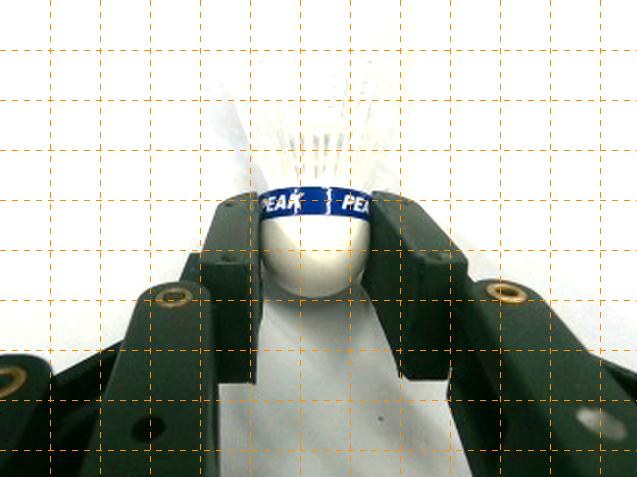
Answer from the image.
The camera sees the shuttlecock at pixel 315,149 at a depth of 94 millimetres.
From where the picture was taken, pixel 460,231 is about 121 millimetres away.
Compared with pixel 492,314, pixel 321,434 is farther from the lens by 31 millimetres.
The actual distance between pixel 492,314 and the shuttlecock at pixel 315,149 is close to 49 millimetres.
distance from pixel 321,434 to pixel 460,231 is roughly 64 millimetres
